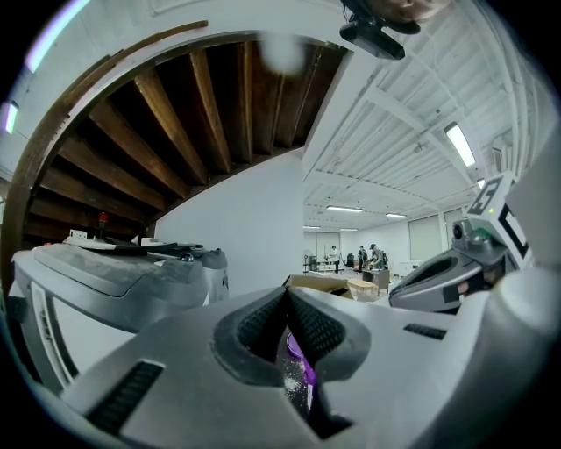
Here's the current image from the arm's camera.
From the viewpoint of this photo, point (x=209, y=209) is 1.32 meters away.
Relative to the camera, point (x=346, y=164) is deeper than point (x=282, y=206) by 0.54 meters.
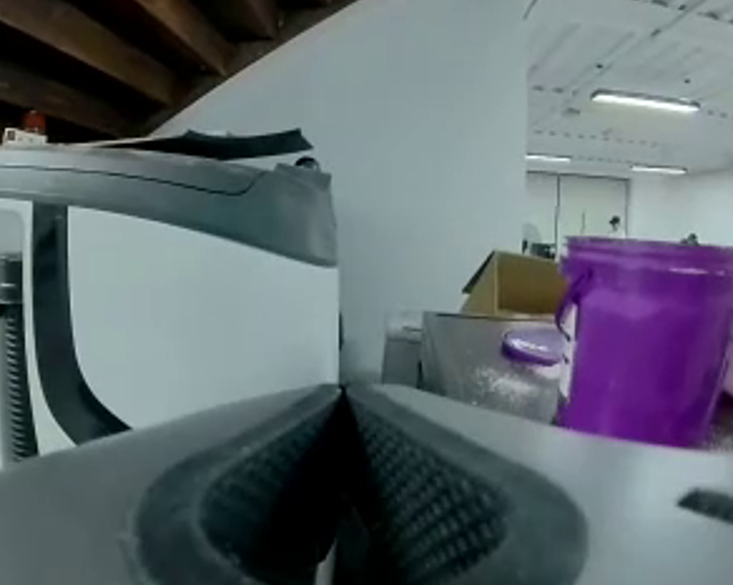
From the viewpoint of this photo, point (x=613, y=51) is 2.48 meters away.
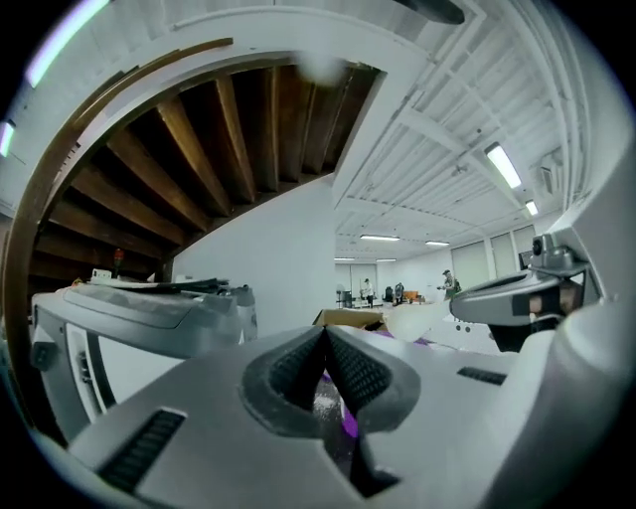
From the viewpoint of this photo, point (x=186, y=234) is 1.19 meters away.
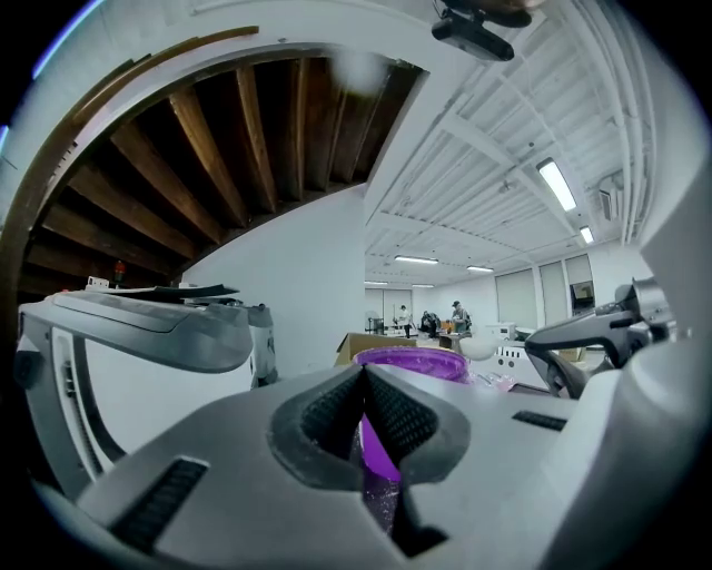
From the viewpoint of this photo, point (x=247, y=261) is 1.29 meters away.
